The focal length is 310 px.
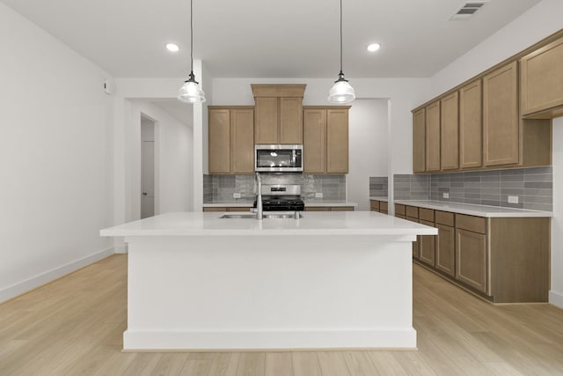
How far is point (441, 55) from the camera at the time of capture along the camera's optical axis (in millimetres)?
4355

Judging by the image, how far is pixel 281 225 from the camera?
2125 millimetres

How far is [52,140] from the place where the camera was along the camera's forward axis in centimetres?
379

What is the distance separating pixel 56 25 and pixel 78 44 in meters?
0.49

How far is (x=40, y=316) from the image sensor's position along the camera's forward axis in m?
2.78

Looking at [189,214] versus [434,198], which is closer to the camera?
[189,214]

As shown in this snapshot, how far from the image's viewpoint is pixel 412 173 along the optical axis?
17.3 ft

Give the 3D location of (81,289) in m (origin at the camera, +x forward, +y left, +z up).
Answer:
(3.50, 2.29, -1.16)

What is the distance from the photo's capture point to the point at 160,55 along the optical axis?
427cm

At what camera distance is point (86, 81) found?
4.46m

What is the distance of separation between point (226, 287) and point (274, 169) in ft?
9.33

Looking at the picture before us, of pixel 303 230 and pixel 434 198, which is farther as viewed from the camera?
pixel 434 198

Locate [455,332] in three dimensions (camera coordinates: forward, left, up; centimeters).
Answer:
(246, -139, -116)

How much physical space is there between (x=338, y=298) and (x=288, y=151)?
9.76 ft

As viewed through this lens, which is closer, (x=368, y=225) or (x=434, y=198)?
(x=368, y=225)

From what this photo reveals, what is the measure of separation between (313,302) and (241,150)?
3.19 meters

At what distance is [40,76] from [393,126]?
5.04 metres

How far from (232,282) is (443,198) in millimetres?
3954

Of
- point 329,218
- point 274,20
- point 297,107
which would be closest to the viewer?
point 329,218

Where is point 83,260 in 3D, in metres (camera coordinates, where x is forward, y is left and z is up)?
(4.39, 2.84, -1.03)

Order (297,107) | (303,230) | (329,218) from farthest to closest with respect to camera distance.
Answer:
(297,107) → (329,218) → (303,230)

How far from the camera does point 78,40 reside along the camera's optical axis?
12.8ft

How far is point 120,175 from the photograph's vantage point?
5176 millimetres
